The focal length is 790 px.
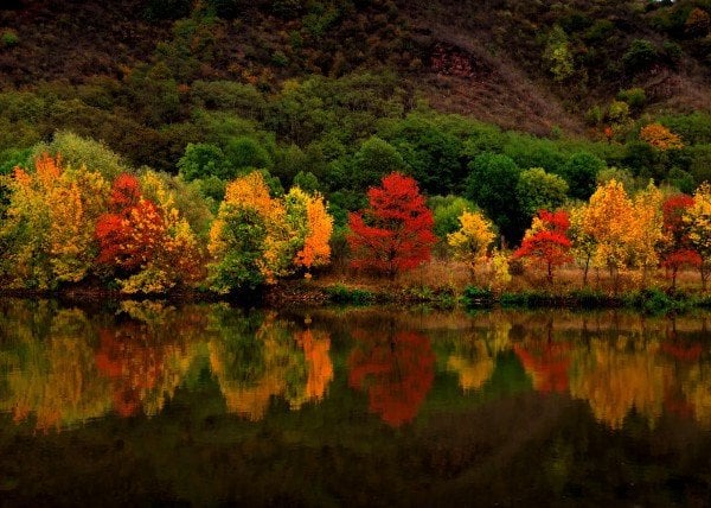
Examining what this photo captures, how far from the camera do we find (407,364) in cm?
3659

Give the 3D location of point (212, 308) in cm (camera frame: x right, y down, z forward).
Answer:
(-1128, 426, 6216)

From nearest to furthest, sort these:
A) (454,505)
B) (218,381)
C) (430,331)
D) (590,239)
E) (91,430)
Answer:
(454,505) → (91,430) → (218,381) → (430,331) → (590,239)

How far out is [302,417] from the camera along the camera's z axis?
87.2 feet

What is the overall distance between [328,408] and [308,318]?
27475 millimetres

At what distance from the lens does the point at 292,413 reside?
2703 cm

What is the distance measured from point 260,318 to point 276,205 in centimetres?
1607

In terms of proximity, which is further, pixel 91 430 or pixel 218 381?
pixel 218 381

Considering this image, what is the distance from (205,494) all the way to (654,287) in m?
53.6

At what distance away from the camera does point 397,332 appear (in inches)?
1866

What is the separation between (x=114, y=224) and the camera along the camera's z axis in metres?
66.1

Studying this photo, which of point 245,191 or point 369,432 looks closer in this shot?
point 369,432

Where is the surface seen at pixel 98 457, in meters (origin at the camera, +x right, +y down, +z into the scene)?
(-7.05, 5.59, 21.64)

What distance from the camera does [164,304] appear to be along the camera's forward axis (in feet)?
209

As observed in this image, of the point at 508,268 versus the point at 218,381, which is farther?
the point at 508,268

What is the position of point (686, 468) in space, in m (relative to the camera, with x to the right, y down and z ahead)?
(9.01, 5.82, 21.42)

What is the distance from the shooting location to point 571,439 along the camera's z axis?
79.8 ft

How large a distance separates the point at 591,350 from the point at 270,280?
106 ft

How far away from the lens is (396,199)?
68562mm

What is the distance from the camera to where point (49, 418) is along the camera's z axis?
84.5 feet

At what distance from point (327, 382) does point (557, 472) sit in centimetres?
1291

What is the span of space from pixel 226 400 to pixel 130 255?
41362 mm

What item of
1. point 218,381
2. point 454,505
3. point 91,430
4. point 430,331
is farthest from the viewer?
point 430,331
